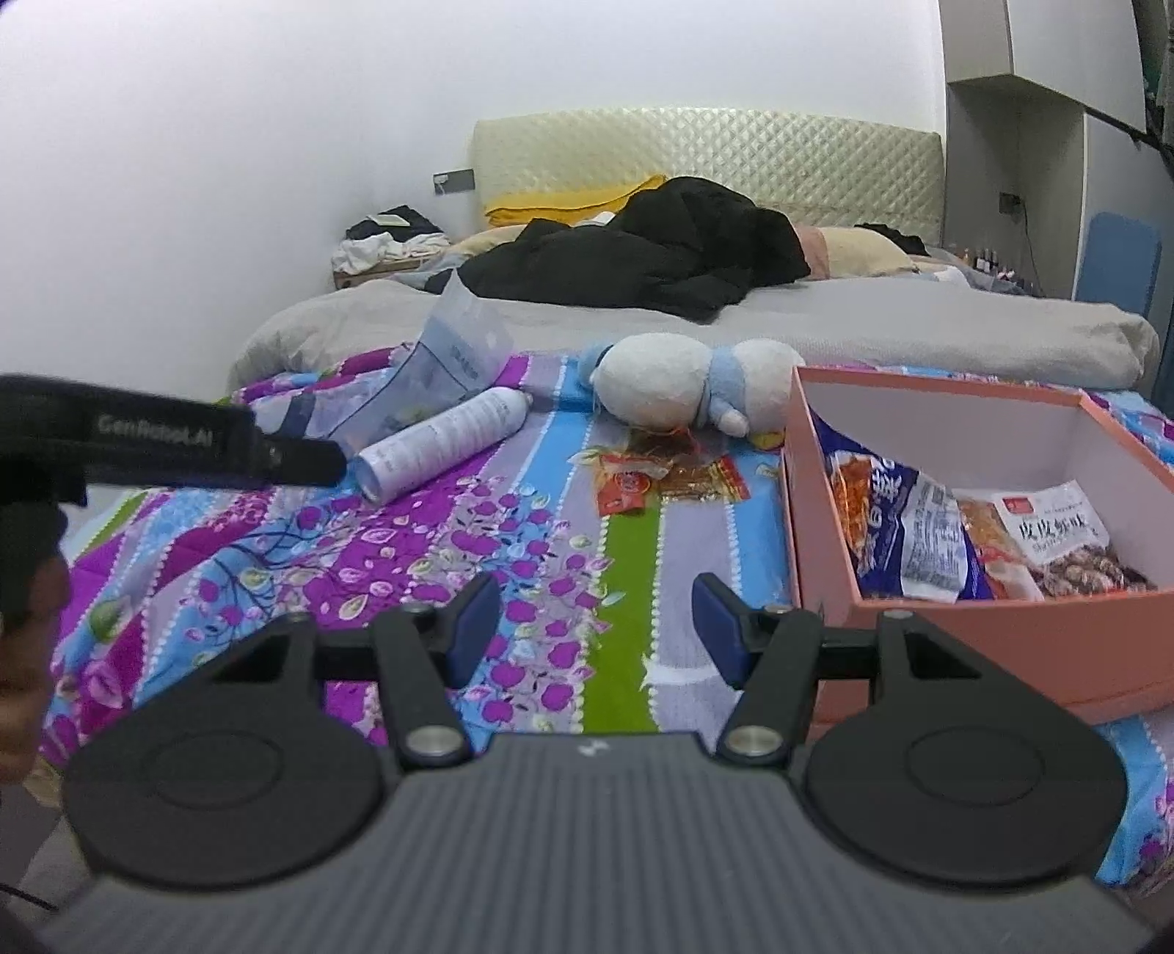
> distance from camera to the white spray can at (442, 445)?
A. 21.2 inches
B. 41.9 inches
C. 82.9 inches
A
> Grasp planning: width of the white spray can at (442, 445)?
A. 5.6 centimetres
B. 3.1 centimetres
A
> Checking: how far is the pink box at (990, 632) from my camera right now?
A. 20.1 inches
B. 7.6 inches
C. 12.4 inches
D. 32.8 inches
B
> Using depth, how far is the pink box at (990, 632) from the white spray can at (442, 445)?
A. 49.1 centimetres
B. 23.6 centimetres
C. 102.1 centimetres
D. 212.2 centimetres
A
